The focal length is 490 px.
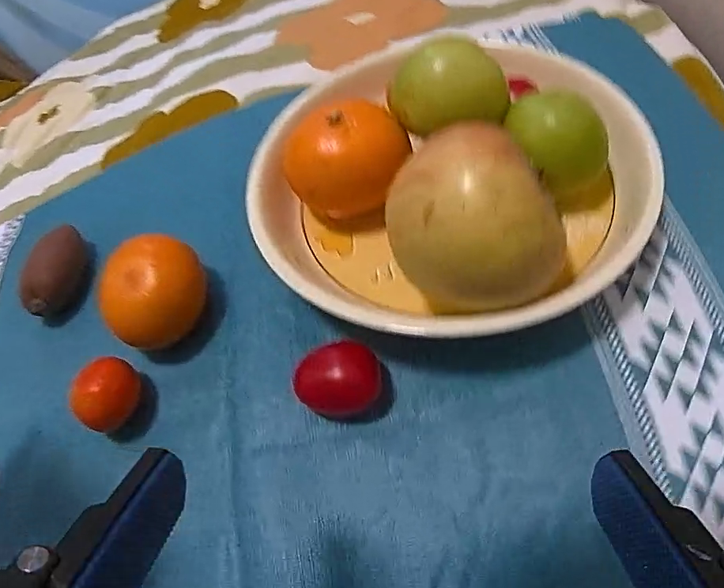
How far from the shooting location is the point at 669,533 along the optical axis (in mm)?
67

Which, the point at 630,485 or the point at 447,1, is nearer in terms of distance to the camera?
the point at 630,485

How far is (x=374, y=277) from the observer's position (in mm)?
221

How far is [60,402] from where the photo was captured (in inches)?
9.40

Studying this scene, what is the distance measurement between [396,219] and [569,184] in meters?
0.086

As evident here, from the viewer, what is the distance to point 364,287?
21.9cm

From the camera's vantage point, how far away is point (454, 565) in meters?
0.154

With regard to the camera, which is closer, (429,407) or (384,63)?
(429,407)

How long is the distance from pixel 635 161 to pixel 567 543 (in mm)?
170

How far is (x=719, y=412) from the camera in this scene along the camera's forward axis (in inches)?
6.08

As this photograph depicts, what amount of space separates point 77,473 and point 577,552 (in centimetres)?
23.9

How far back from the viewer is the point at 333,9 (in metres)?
0.762

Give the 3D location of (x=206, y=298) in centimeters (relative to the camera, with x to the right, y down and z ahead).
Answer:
(-8.2, 0.2, 24.7)

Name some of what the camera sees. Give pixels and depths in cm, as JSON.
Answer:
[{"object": "crowded bowl", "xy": [639, 148], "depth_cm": 19.5}, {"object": "red tomato", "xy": [337, 379], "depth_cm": 18.0}, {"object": "soft blue cloth", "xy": [384, 567], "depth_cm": 16.0}]

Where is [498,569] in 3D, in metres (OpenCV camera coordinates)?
(0.048, 0.099, 0.150)

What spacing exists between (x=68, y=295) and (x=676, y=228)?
13.54 inches

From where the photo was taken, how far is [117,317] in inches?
8.23

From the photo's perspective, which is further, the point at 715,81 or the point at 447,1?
the point at 447,1
